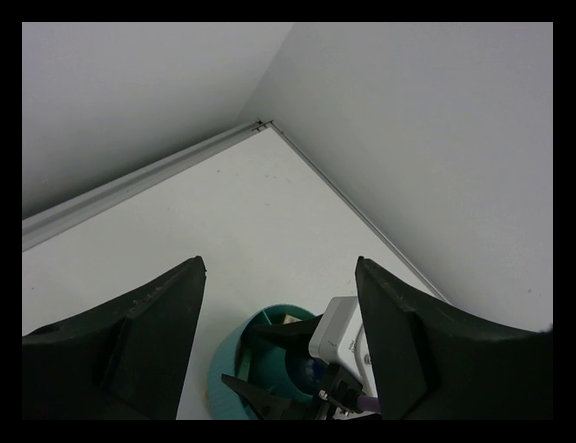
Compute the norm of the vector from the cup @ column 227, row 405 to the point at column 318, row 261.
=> About 12.2 inches
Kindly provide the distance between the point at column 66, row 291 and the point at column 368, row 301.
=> About 14.4 inches
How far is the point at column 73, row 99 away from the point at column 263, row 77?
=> About 19.4 inches
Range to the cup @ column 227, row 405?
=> About 13.4 inches
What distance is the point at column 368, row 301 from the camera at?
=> About 5.1 inches
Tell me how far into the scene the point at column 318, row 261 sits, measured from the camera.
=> About 23.8 inches
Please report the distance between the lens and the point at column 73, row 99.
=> About 16.3 inches
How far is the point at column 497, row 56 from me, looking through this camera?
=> About 23.2 inches
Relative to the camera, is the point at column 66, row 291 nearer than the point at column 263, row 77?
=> Yes
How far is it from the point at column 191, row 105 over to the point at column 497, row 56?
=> About 21.9 inches
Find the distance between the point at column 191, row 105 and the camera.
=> About 25.2 inches
